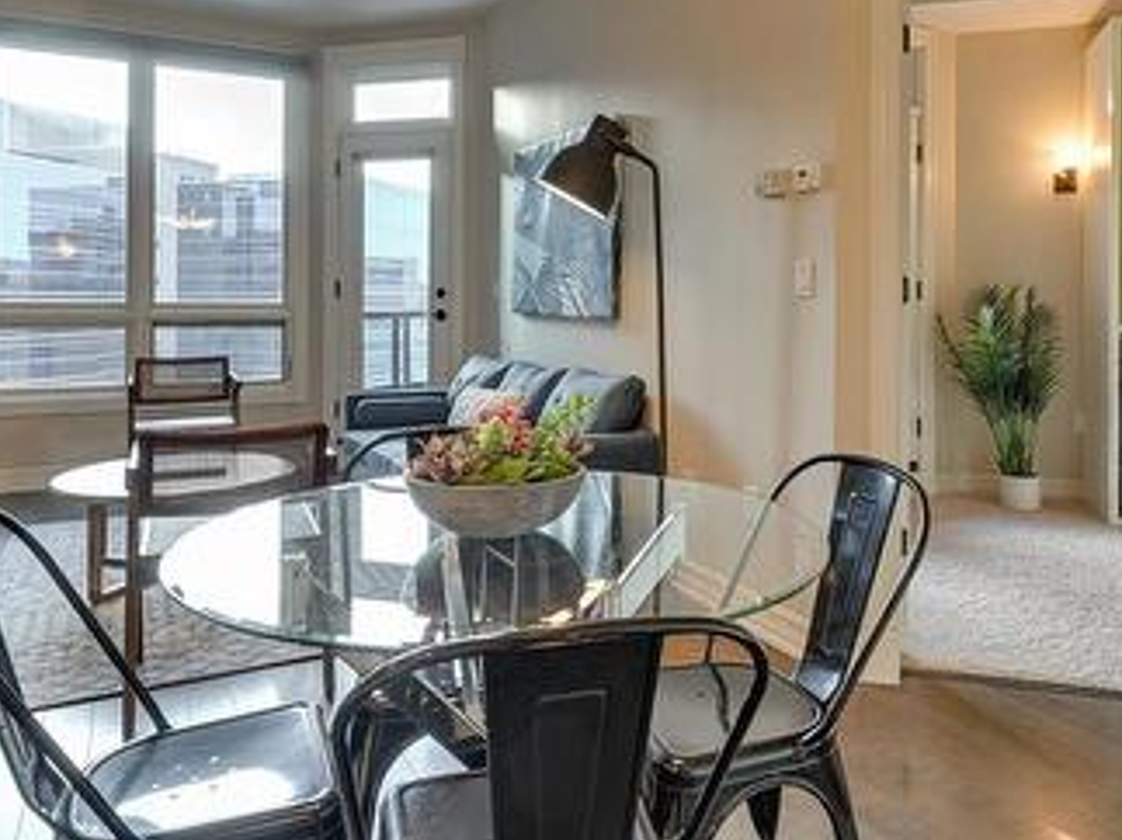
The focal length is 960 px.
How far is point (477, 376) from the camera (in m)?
4.793
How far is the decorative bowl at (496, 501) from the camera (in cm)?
163.0
